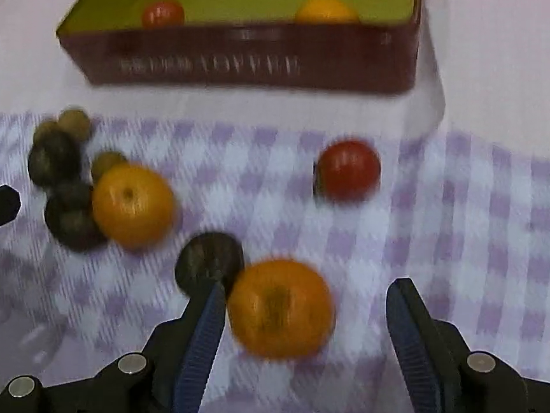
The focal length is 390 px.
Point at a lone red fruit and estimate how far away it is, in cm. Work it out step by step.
Position in the image: (348, 169)
Edges: (314, 171), (380, 171)
Size in pixels = 380 - 314 = 66 px
Real size ≈ 3.0 cm
Depth = focal length × real size / size in pixels = 390 × 3.0 / 66 = 17.7 cm
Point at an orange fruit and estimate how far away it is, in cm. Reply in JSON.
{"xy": [281, 308], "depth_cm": 13.7}
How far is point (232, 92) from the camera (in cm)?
22.7
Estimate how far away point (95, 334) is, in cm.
17.3
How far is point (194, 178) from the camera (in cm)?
20.5
